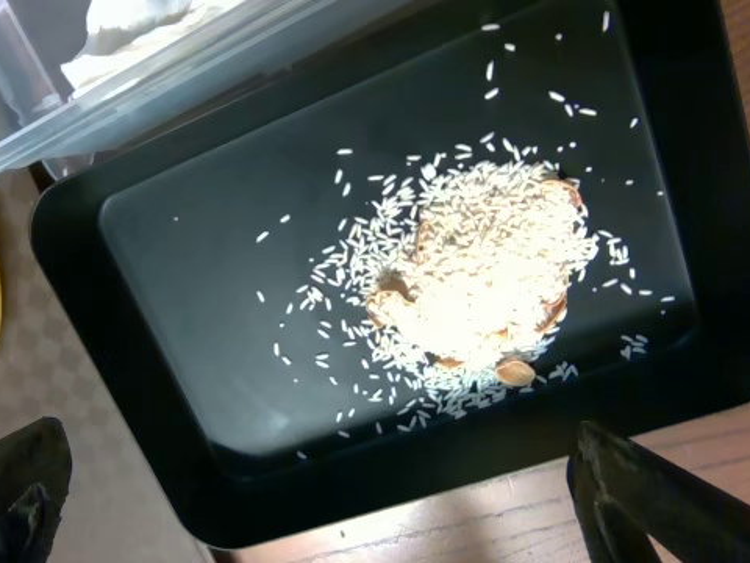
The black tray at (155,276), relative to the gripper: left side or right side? Left.
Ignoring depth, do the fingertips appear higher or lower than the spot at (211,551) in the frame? Higher.
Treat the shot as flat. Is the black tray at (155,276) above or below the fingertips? Above.
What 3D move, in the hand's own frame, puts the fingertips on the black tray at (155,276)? Left: 7.9 centimetres, then down: 3.2 centimetres, then forward: 15.9 centimetres.
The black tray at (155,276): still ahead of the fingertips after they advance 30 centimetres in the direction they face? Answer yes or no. No.
